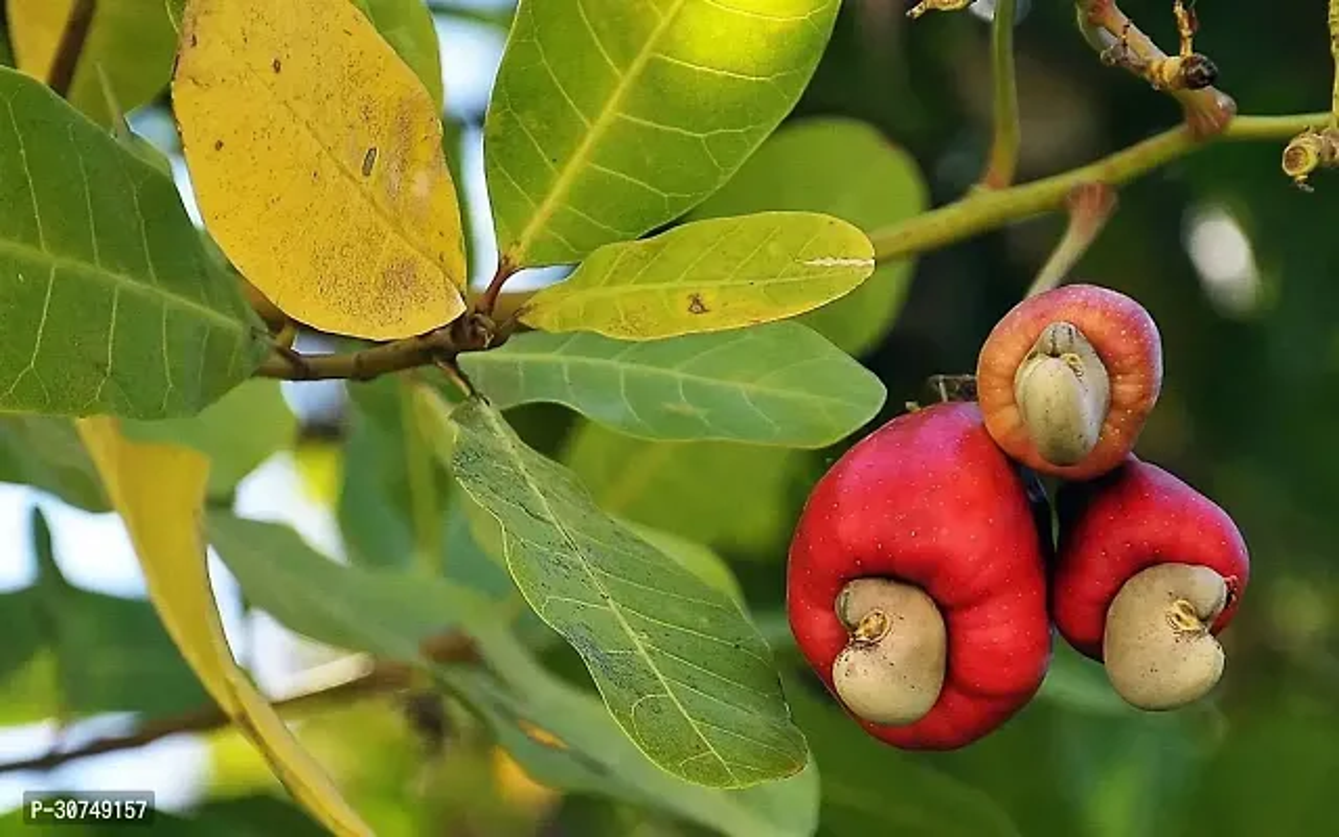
The red cashew apple at x=921, y=582 sits 474 mm from the camera.
The yellowing leaf at x=710, y=279 sits 488 mm from the camera.
The green leaf at x=691, y=381 sits 601 mm from the camera.
The point at x=1143, y=683 sits 468 mm from the camera.
The point at x=120, y=365 sits 473 mm from the camera.
